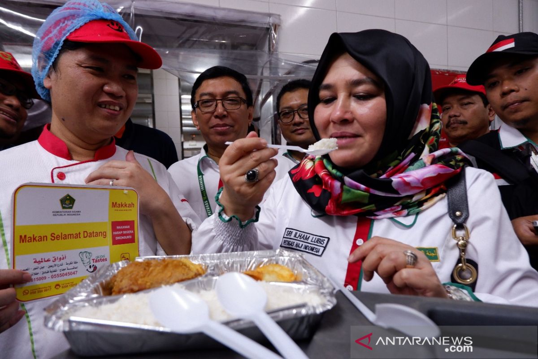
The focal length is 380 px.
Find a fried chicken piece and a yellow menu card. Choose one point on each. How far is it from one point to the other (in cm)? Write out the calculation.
Fried chicken piece: at (153, 274), depth ≈ 46.8 cm
Yellow menu card: at (70, 234), depth ≈ 56.5 cm
Offset in the image plane ≈ 15.6 cm
Depth offset = 56.5 − 46.8 = 9.7 cm
Distance = √(offset in the image plane² + depth offset²) = √(15.6² + 9.7²) = 18.4 cm
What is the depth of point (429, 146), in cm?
71.4
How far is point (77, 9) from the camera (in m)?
0.673
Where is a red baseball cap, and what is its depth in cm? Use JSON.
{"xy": [116, 37], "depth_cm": 66.9}
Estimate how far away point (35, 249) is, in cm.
53.6
